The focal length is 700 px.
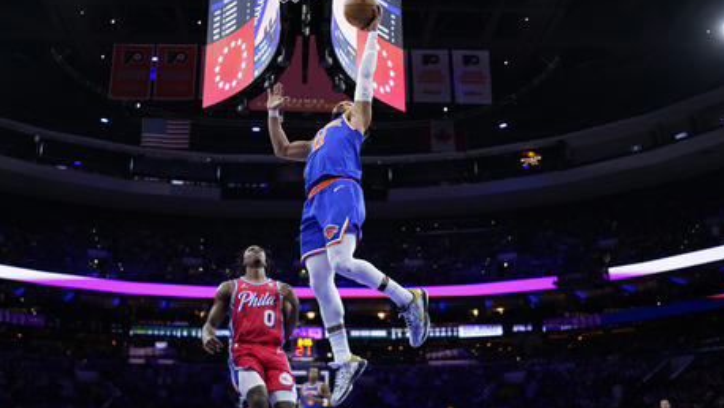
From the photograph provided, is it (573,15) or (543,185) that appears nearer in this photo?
(573,15)

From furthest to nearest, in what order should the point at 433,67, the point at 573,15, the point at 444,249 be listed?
the point at 444,249
the point at 573,15
the point at 433,67

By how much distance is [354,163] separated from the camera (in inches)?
202

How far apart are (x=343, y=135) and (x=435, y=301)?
2489 centimetres

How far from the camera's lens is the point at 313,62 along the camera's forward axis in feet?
48.4

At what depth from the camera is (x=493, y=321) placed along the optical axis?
2924 centimetres

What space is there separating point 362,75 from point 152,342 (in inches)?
1000

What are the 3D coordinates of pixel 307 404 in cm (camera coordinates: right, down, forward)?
(-94, 339, 1202)

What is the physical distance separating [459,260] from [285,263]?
7327 mm

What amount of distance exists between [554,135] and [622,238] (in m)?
4.79

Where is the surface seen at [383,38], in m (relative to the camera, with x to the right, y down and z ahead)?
(0.30, -2.39, 10.10)

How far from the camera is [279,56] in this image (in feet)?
30.7

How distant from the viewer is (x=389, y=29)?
34.0 feet

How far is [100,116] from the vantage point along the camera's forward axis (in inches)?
1065

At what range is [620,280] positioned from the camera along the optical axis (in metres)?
26.7

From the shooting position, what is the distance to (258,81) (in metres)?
9.64

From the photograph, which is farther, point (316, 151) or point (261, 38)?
point (261, 38)

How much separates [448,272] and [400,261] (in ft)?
6.78

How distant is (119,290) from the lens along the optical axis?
27.4 metres

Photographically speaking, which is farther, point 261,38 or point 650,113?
point 650,113

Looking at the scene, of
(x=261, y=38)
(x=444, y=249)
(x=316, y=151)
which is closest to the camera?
(x=316, y=151)

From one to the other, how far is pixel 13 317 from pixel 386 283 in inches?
966

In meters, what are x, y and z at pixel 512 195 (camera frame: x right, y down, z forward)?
(6.20, -0.38, 29.44)
